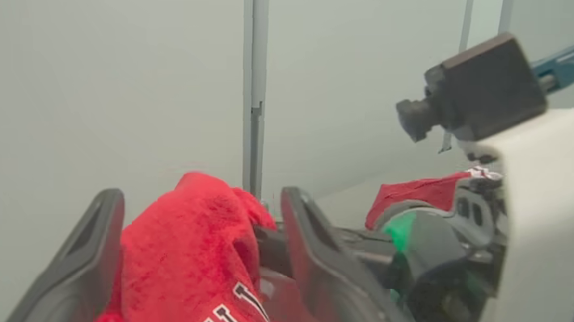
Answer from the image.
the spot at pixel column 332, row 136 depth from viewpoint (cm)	116
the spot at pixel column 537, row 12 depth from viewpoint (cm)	139
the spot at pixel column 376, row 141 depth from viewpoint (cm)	132
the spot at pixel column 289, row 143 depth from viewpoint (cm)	105
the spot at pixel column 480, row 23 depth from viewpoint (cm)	154
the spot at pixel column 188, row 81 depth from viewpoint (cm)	78
